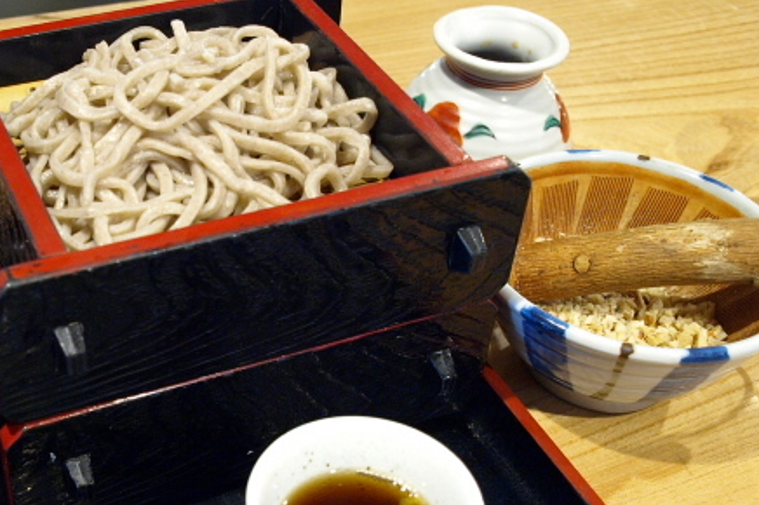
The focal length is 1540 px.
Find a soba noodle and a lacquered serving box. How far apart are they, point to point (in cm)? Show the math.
Soba noodle: pixel (188, 133), depth ≈ 56.9 cm
Lacquered serving box: pixel (201, 289), depth ≈ 50.1 cm
Difference across the image ≈ 6.1 cm
Depth difference = 56.9 - 50.1 = 6.8 cm
Straight-line distance = sqrt(difference across the image^2 + depth difference^2) = sqrt(6.1^2 + 6.8^2) = 9.1 cm
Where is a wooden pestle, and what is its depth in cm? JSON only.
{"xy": [650, 260], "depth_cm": 57.7}
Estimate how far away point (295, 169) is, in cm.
56.3
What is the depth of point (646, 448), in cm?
59.1
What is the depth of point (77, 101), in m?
0.570
